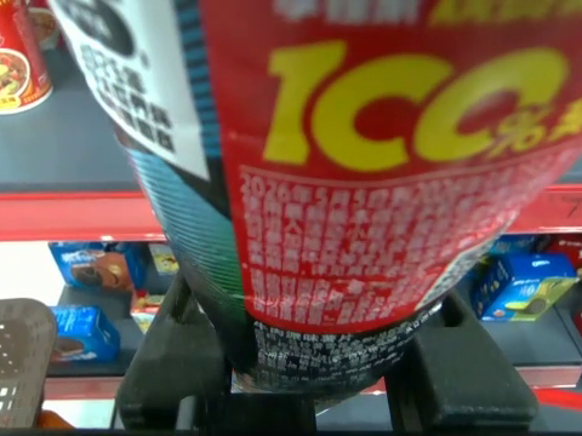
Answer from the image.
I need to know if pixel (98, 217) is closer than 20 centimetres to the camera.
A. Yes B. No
B
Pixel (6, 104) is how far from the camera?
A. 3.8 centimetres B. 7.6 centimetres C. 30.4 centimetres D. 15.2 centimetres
C
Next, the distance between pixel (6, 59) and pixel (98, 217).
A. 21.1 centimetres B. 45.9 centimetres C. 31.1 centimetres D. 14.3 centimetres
D
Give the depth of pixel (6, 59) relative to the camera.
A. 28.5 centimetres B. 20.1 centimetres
A
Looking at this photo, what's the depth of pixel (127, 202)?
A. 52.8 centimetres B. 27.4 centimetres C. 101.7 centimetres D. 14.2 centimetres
B
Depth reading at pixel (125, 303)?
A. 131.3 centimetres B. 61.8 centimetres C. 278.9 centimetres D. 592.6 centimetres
B
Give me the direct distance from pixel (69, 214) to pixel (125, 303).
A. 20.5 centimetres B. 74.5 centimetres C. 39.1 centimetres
C
